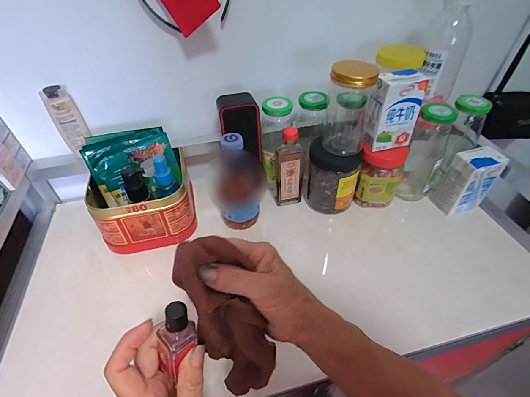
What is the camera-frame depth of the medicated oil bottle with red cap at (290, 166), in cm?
50.6
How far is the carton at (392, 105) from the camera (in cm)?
45.9
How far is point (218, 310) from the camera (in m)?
0.25
